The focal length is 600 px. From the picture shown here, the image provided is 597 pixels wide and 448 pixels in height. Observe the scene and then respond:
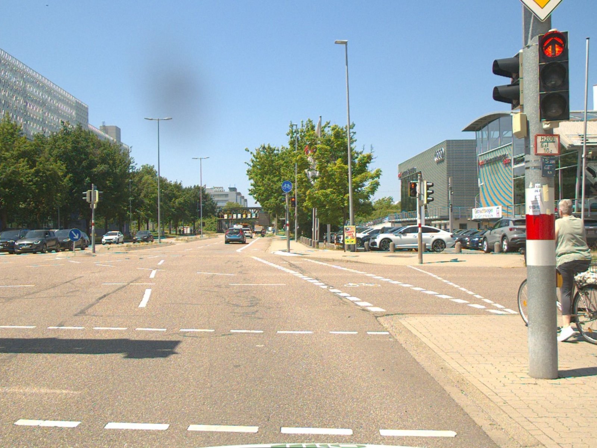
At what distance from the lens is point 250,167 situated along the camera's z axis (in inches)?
2632

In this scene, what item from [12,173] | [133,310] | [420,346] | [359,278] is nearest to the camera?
[420,346]

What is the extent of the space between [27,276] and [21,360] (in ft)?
39.1

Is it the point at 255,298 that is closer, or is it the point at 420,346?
the point at 420,346

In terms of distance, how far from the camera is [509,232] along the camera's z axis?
91.2 ft

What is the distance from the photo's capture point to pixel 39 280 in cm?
1603

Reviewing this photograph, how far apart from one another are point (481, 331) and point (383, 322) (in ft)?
4.93

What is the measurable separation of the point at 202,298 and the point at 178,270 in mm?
7974

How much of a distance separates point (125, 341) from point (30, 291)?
6678 millimetres

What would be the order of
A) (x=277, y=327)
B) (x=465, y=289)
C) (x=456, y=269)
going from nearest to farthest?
(x=277, y=327) → (x=465, y=289) → (x=456, y=269)

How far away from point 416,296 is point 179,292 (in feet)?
16.5

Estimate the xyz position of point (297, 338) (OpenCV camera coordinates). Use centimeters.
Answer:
(-2, 144, 798)

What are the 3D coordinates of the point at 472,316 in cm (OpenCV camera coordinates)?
(280, 141, 975)

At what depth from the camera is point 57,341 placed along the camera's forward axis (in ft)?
24.8

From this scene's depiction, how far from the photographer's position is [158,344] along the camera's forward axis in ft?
24.5

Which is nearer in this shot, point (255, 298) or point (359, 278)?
point (255, 298)

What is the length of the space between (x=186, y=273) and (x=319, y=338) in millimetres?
10750

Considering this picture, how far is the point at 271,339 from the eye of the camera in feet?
26.1

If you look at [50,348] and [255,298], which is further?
[255,298]

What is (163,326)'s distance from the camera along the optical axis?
8.67 meters

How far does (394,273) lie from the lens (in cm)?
1771

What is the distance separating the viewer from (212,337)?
7.97m

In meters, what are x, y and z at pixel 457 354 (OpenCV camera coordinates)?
(1.83, 1.44, 7.00)
